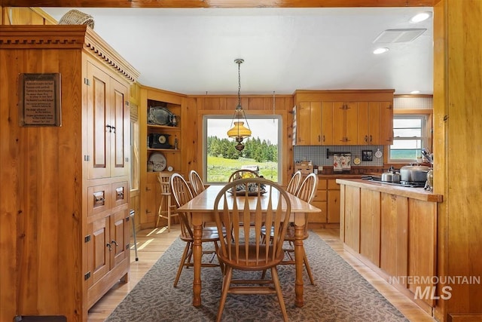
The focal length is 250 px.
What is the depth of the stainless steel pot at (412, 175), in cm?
233.0
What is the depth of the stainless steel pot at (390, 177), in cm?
272.1
